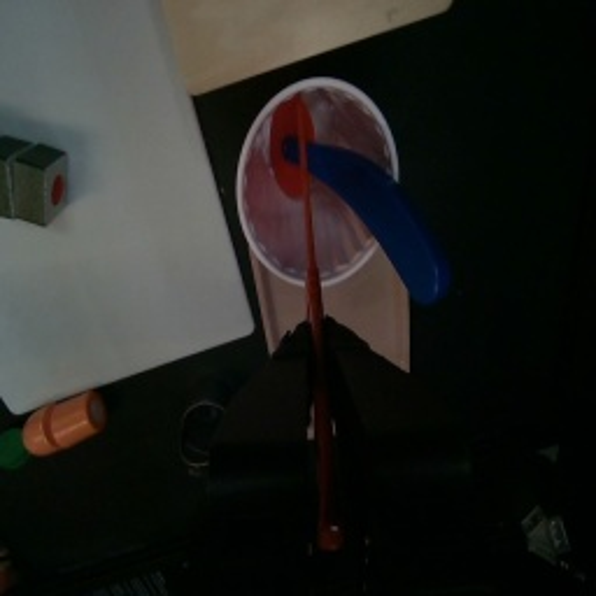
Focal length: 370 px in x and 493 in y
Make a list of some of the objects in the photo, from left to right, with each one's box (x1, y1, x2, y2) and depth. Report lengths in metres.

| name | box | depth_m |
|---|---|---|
| white board | [0, 0, 254, 414] | 0.346 |
| wooden board | [163, 0, 452, 95] | 0.188 |
| white plastic cup | [235, 77, 398, 286] | 0.272 |
| wooden board | [251, 249, 410, 370] | 0.388 |
| blue plastic handle | [282, 137, 452, 305] | 0.227 |

